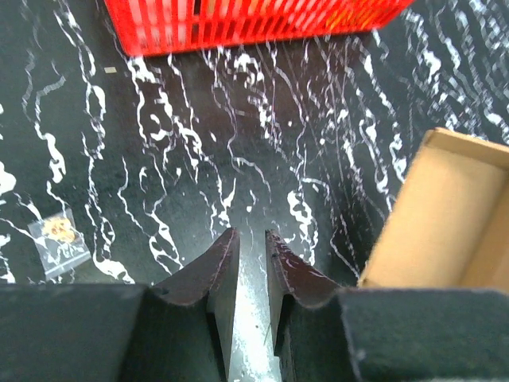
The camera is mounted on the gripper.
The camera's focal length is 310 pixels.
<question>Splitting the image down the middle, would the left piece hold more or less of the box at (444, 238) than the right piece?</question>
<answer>less</answer>
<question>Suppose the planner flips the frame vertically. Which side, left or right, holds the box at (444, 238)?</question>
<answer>right</answer>
